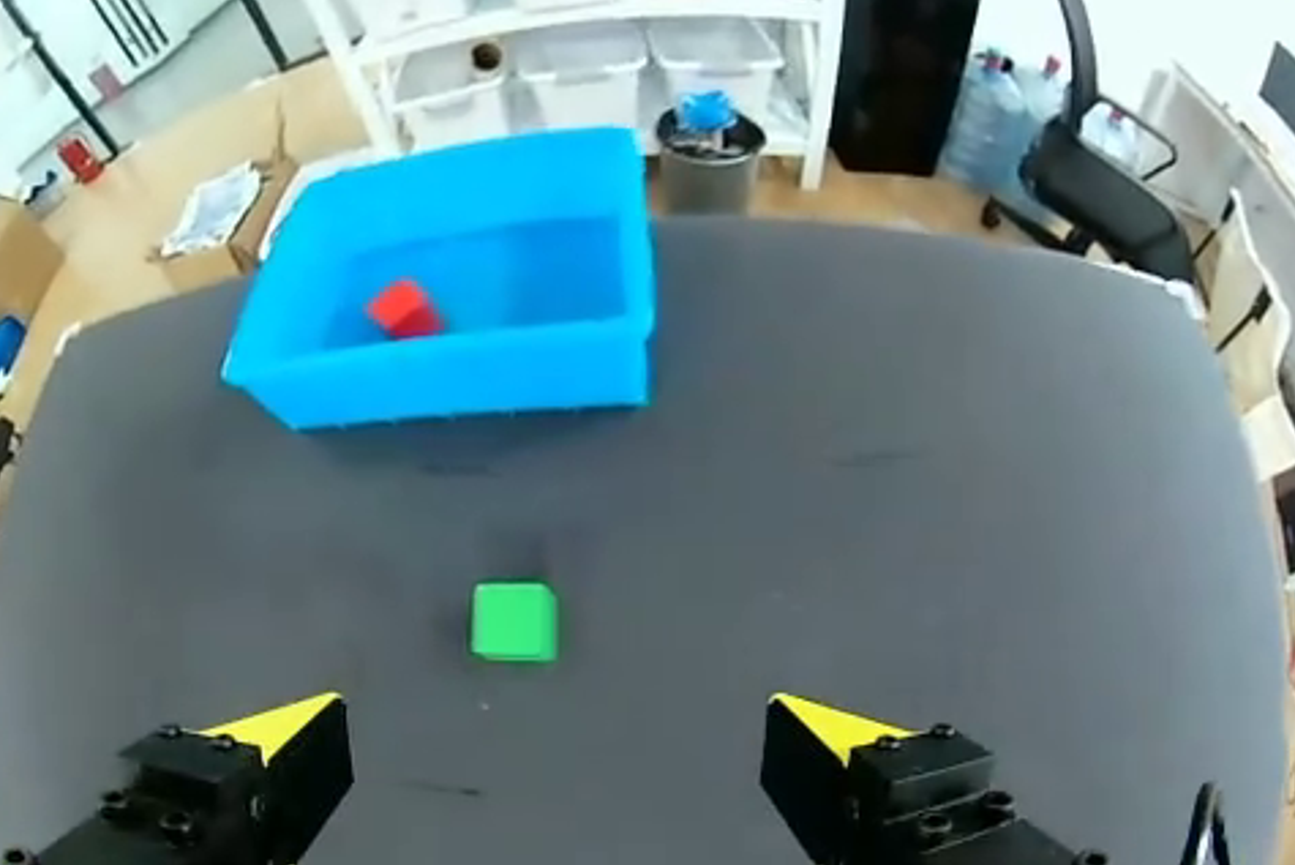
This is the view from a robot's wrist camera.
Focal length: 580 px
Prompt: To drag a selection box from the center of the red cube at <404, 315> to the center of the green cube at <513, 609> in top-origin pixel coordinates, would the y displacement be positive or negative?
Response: Positive.

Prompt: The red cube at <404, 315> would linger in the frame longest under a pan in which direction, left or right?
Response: Left.

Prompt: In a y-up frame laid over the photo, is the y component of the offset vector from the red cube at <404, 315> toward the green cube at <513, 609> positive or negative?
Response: Negative.

